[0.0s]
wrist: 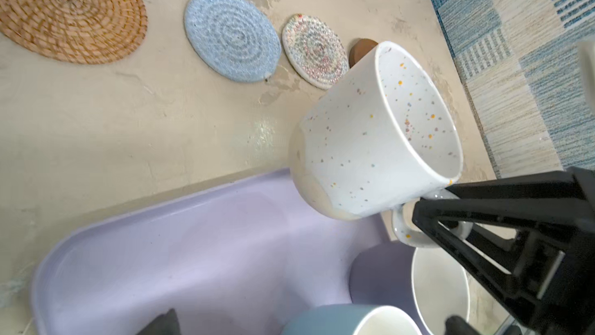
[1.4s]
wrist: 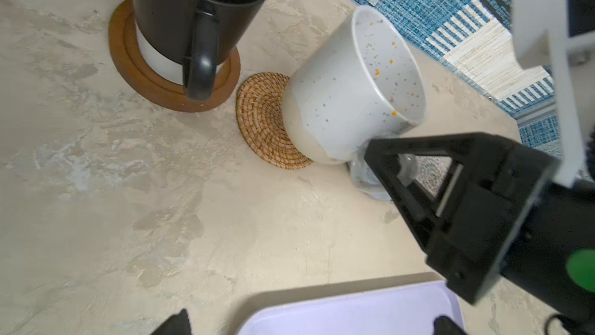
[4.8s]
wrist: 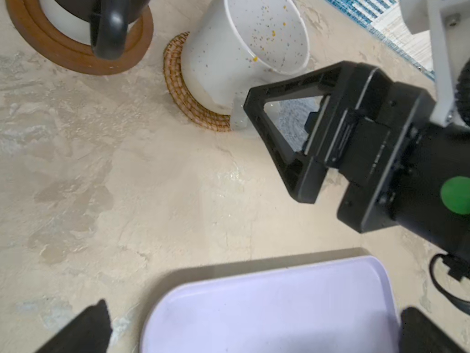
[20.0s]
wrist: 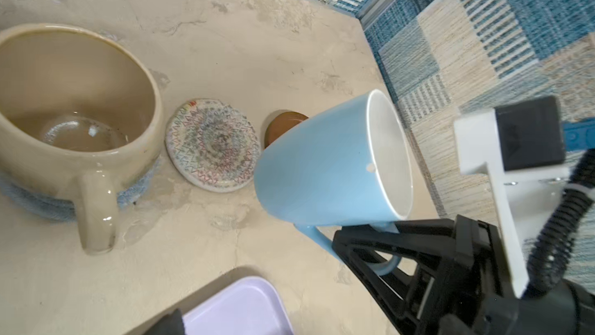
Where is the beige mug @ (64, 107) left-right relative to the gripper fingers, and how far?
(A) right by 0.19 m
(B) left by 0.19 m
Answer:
B
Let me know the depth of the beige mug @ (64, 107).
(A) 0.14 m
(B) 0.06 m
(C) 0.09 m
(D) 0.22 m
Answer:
D
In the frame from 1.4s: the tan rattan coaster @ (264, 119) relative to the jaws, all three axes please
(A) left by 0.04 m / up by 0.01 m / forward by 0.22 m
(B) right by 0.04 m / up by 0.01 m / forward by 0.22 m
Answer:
A
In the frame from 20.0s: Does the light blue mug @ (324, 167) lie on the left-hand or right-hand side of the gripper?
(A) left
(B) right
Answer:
B
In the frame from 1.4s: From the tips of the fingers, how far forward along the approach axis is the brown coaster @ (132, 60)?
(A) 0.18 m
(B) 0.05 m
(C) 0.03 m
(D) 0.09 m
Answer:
A
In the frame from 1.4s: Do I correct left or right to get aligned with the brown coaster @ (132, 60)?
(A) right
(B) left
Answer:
B
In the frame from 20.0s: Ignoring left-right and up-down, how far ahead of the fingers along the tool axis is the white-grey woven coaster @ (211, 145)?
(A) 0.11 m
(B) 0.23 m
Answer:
B
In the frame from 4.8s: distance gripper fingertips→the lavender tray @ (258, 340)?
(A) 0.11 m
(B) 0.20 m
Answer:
B
